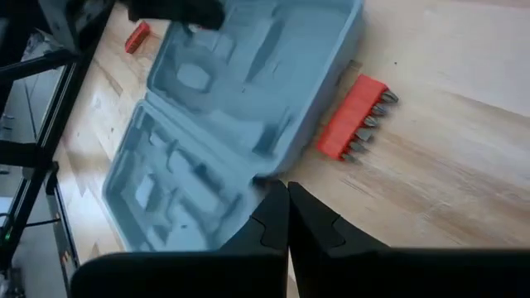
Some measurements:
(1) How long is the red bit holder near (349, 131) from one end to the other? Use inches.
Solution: approximately 1.9 in
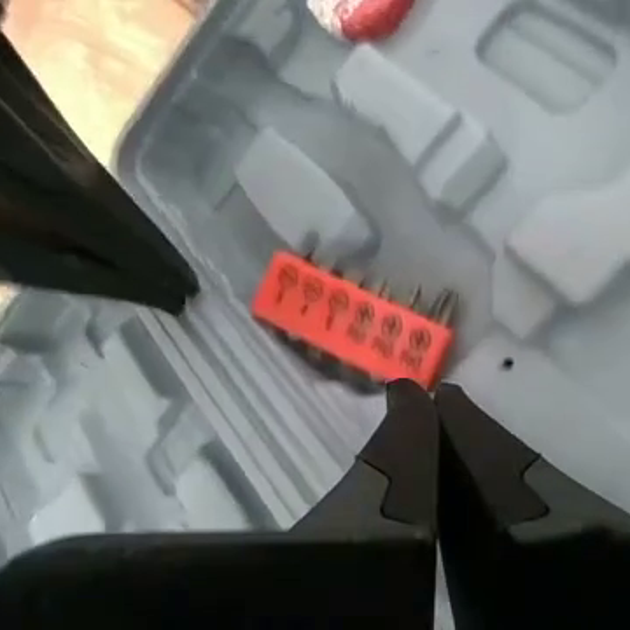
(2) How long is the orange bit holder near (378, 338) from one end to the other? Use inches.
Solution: approximately 2.0 in
